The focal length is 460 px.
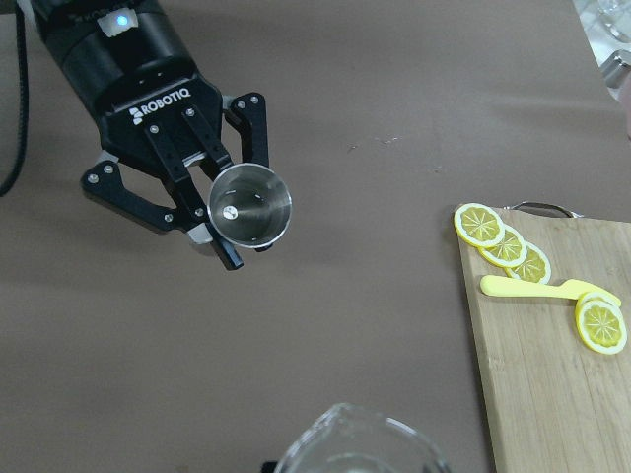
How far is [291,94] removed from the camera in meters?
0.581

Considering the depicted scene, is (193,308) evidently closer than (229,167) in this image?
No

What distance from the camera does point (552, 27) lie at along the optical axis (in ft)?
2.572

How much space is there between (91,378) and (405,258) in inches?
12.83

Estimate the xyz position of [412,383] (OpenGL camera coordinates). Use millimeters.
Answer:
(92, -143, -439)

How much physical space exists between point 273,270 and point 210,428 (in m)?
0.156

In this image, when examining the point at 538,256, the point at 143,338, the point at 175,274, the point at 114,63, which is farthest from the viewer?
the point at 538,256

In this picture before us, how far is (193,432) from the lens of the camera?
38.0cm

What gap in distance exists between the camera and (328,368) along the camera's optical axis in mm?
429

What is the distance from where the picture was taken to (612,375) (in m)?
0.469

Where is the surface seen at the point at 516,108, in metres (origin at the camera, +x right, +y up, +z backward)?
(0.289, 0.183, -0.661)

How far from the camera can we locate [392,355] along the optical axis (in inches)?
17.65

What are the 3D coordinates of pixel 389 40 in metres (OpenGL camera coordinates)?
(0.108, 0.287, -0.672)

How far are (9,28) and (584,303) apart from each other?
72.5cm

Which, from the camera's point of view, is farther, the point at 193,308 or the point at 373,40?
the point at 373,40

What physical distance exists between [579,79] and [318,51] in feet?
1.407

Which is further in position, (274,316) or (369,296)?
(369,296)

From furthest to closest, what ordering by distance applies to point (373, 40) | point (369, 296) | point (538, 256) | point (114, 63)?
point (373, 40)
point (538, 256)
point (369, 296)
point (114, 63)

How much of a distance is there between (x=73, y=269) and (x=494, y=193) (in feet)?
1.580

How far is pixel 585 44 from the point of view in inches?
30.65

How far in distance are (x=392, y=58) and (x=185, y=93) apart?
44.1 centimetres

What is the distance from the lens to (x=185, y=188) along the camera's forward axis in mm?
281

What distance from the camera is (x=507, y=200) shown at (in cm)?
57.4
